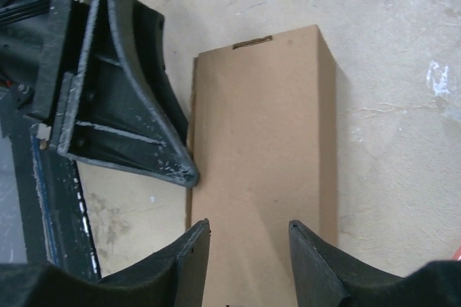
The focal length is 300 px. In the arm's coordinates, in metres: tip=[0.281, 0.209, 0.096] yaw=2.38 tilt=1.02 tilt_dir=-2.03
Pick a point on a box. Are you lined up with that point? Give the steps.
Box: at (263, 139)
Going straight down, the gripper lands at: (273, 217)
Gap right in the image ≈ -0.007 m
Gap up in the image ≈ 0.048 m
Image right, in the arm's axes = (cos(yaw), sin(yaw)) = (cos(2.38), sin(2.38)) = (-0.724, 0.690)
Image up, in the arm's axes = (-sin(yaw), cos(yaw)) = (-0.690, -0.724)
Move = gap right × image right + gap up × image up = -0.007 × (-0.724, 0.690) + 0.048 × (-0.690, -0.724) = (-0.028, -0.040) m
Goal = tip + move = (0.281, 0.209) + (-0.028, -0.040) = (0.253, 0.169) m
Length of the move = √((-0.028)² + (-0.040)²) = 0.049 m
Lined up (within 0.02 m)? 0.049 ≥ 0.02, so no
